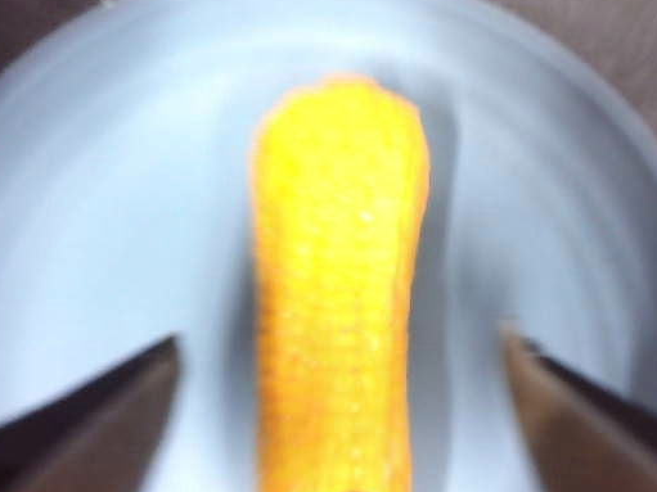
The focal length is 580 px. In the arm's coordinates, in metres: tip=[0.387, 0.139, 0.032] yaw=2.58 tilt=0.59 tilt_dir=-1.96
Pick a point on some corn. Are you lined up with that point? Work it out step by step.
Corn: at (337, 355)
Spot straight below the gripper: (343, 347)
Offset right in the image ≈ 0.000 m
Offset up in the image ≈ -0.002 m
Image right, in the arm's axes = (cos(yaw), sin(yaw)) = (cos(2.58), sin(2.58)) = (-0.846, 0.533)
Image up, in the arm's axes = (-sin(yaw), cos(yaw)) = (-0.533, -0.846)
Move = offset right × image right + offset up × image up = 0.000 × (-0.846, 0.533) + (-0.002) × (-0.533, -0.846) = (0.001, 0.002) m
Target = tip + move = (0.387, 0.139) + (0.001, 0.002) = (0.388, 0.141) m
Distance to move = √(0.001² + 0.002²) = 0.002 m
Lined up (within 0.02 m)? 0.002 < 0.02, so yes
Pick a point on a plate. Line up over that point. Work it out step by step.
Plate: at (79, 225)
Spot straight below the gripper: (343, 347)
Offset right in the image ≈ -0.075 m
Offset up in the image ≈ 0.032 m
Image right, in the arm's axes = (cos(yaw), sin(yaw)) = (cos(2.58), sin(2.58)) = (-0.846, 0.533)
Image up, in the arm's axes = (-sin(yaw), cos(yaw)) = (-0.533, -0.846)
Move = offset right × image right + offset up × image up = -0.075 × (-0.846, 0.533) + 0.032 × (-0.533, -0.846) = (0.046, -0.067) m
Target = tip + move = (0.387, 0.139) + (0.046, -0.067) = (0.433, 0.072) m
Distance to move = √(0.046² + (-0.067)²) = 0.081 m
Already lined up (within 0.02 m)? 0.081 ≥ 0.02, so no
